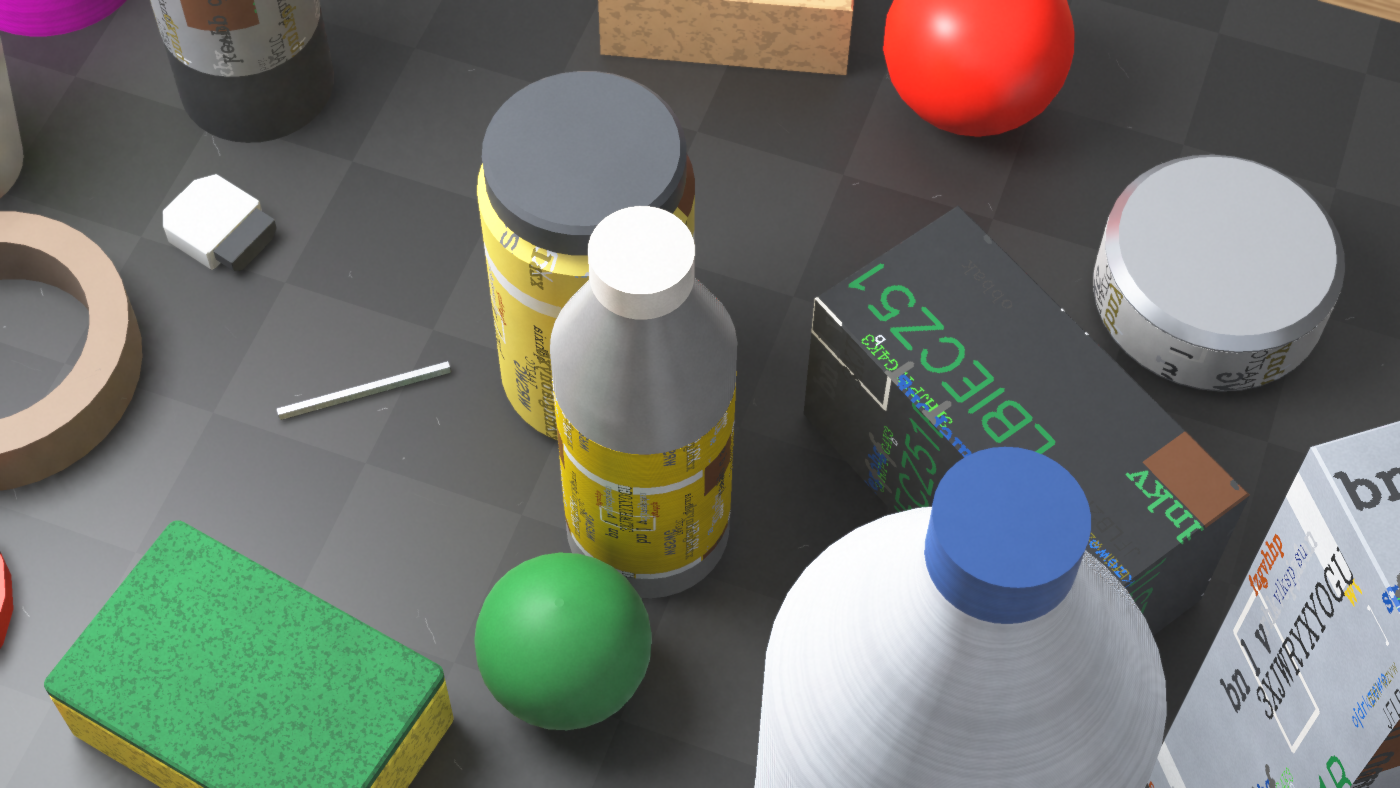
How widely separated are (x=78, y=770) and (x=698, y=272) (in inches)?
11.04

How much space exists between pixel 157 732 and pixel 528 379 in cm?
16.8

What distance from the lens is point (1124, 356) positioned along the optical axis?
803mm

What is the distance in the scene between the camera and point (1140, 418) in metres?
0.701

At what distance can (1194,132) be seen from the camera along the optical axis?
856 millimetres

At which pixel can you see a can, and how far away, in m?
(1218,272), 0.780 m

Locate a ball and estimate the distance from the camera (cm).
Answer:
(563, 641), 68.4 cm

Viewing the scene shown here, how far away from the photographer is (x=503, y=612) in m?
0.693

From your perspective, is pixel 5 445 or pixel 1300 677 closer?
pixel 1300 677

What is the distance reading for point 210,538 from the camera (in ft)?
2.356

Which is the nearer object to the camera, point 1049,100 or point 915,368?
point 915,368

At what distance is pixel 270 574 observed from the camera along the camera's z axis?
71.1cm

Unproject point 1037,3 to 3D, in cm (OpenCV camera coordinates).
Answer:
(12.3, -14.2, 80.8)

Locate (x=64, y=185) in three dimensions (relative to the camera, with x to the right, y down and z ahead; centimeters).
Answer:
(-24.0, -7.9, 83.8)

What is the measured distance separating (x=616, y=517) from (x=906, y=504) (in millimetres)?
109

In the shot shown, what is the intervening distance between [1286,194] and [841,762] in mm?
410

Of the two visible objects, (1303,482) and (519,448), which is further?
(519,448)

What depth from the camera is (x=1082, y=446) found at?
69.6 centimetres

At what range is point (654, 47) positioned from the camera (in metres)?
0.865
